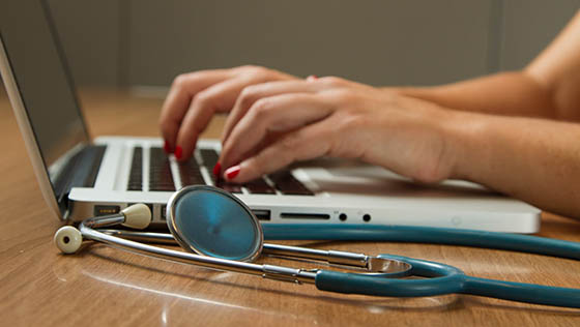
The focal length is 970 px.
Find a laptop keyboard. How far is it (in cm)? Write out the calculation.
Pixel: (198, 178)
Opposite edges: (132, 166), (312, 192)
Apparent size = √((312 − 132)² + (192 − 166)²) = 182 px
Physical size ≈ 10.3 cm
Depth = focal length × physical size ÷ apparent size = 970 × 10.3 ÷ 182 = 54.9 cm
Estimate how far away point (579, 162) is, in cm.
52.0
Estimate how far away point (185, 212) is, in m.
0.403
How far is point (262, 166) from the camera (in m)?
0.538
